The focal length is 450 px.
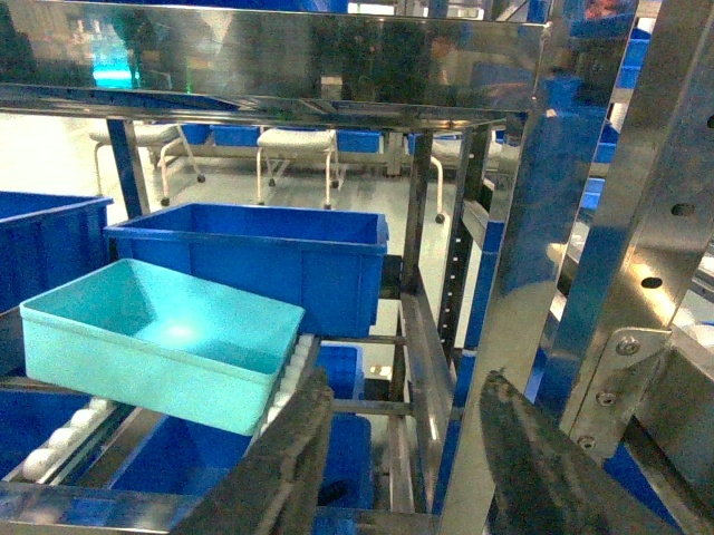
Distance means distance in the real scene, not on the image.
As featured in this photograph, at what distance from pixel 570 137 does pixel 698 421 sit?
0.206 metres

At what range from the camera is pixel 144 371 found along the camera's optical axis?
0.547 m

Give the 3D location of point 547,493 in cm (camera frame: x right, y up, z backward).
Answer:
(2.8, -3.3, -7.0)

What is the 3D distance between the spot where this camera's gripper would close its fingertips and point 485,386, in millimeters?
17

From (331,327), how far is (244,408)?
0.273m

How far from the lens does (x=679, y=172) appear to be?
0.248 m

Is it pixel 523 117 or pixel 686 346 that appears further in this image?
pixel 686 346

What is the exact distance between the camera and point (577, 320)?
319 millimetres

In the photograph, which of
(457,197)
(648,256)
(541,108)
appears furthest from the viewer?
(457,197)

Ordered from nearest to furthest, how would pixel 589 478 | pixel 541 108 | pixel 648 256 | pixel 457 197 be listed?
pixel 589 478 → pixel 541 108 → pixel 648 256 → pixel 457 197

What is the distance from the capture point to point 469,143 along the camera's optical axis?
905 mm

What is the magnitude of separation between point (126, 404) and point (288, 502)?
2.083 ft

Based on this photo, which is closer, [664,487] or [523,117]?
[523,117]

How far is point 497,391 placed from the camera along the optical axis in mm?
89

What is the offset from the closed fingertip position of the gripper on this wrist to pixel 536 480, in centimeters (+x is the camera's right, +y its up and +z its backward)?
(1.9, -1.0, 2.8)

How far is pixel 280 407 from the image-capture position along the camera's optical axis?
22.75 inches

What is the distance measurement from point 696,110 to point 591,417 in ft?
0.737

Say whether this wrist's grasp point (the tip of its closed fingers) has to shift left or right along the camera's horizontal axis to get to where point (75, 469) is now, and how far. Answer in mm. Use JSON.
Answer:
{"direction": "left", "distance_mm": 337}

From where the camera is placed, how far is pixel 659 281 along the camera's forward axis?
0.925ft

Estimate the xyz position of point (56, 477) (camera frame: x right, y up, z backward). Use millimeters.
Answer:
(-327, -210, -474)

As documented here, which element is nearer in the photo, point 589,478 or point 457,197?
point 589,478

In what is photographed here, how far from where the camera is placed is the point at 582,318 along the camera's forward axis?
0.314 meters

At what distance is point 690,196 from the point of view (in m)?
0.254

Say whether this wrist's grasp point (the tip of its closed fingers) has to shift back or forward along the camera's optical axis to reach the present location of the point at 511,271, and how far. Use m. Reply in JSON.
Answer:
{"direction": "forward", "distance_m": 0.149}

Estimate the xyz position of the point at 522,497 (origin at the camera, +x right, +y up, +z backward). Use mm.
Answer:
(27, -38, -78)

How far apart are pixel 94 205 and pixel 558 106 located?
43.82 inches

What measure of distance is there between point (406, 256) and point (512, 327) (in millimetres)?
777
